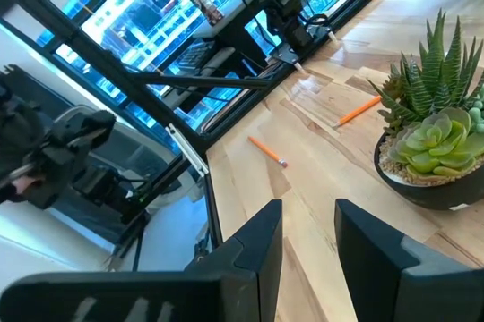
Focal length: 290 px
How far is it from the fingertips to the plant near (435, 147) (centimetres)? Roughly is fine.
15
